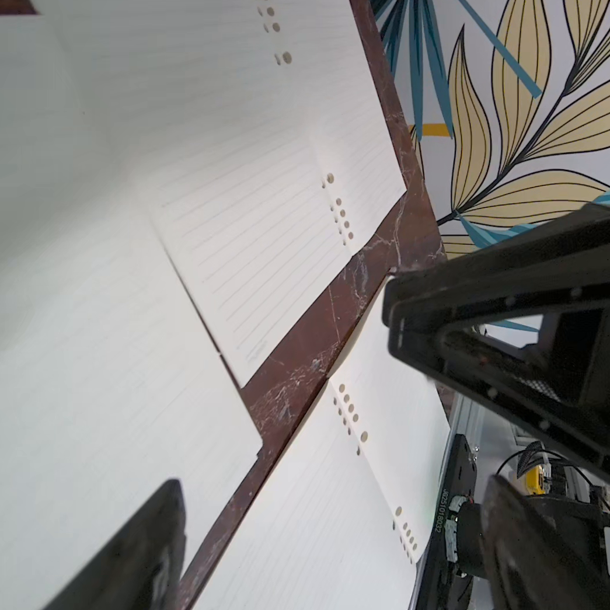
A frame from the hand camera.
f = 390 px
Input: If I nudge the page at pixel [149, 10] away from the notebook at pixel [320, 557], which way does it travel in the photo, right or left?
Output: left
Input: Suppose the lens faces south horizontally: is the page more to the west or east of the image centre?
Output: east
